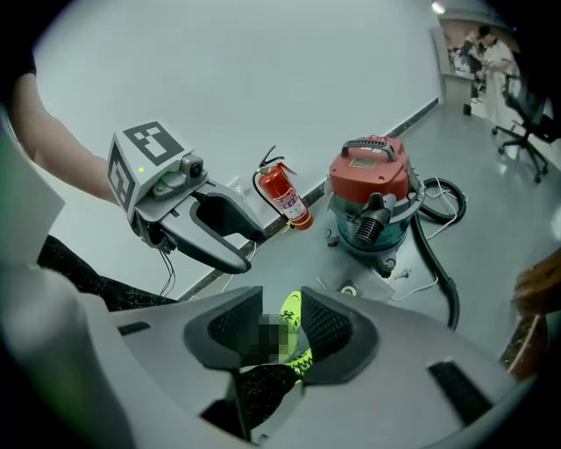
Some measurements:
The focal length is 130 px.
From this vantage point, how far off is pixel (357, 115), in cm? about 59.9 centimeters
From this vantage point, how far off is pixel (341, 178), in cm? about 29.3 centimeters
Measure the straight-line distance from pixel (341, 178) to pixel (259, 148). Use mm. about 437 millimeters
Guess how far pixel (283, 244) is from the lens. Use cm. about 82.0 centimeters
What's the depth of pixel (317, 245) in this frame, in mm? about 699 millimeters
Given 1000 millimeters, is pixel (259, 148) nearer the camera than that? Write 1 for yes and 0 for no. 1
